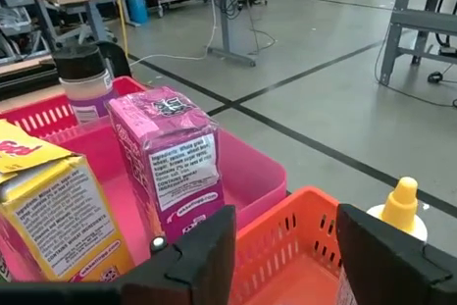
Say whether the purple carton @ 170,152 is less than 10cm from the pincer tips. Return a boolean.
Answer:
true
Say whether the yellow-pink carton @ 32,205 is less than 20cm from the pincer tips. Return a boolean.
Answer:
true
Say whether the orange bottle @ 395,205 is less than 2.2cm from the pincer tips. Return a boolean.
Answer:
false
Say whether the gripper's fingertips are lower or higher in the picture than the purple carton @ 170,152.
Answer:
lower
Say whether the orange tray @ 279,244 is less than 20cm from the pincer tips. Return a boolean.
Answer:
true
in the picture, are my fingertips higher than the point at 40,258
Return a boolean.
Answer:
true
